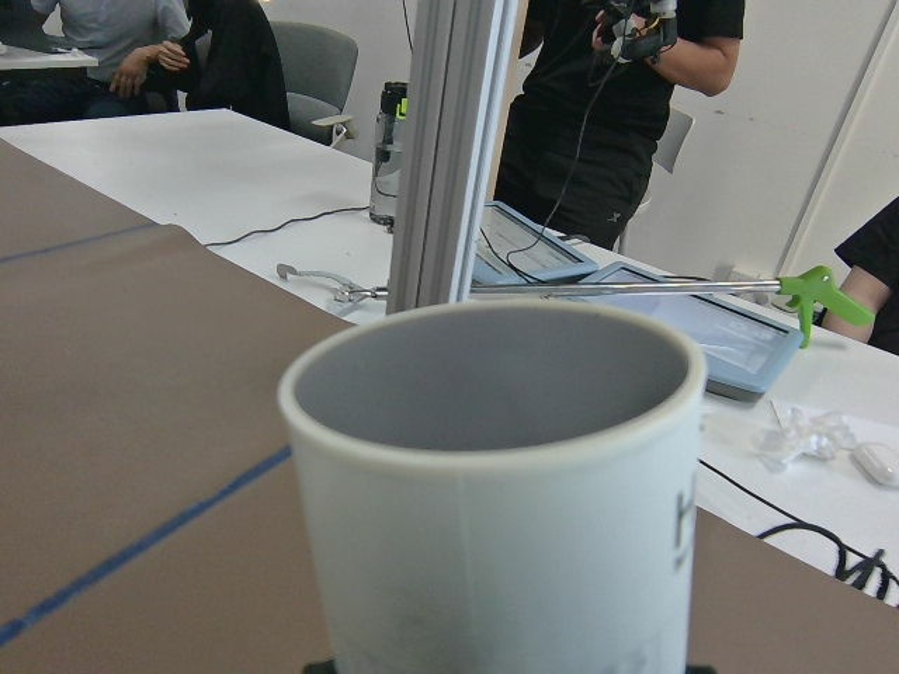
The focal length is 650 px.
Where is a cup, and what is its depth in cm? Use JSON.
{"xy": [488, 576], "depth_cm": 9.1}
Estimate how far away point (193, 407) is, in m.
0.488
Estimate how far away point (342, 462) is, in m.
0.092
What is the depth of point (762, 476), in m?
0.674
